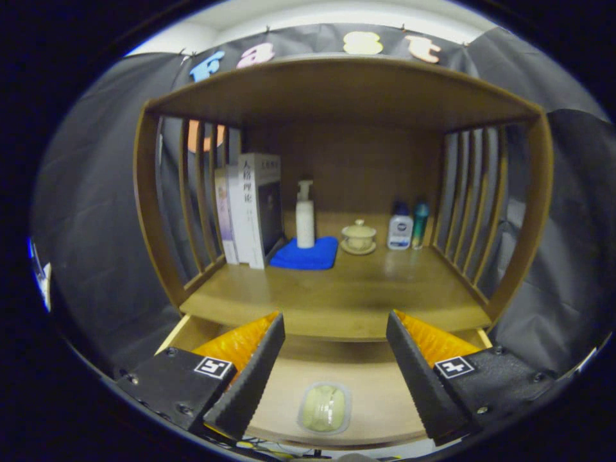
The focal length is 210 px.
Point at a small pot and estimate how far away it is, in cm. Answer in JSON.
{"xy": [357, 233], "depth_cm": 49.3}
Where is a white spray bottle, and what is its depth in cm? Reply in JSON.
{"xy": [306, 239], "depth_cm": 51.9}
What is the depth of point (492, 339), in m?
0.637
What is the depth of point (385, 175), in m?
0.505
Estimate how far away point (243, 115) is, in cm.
31.4
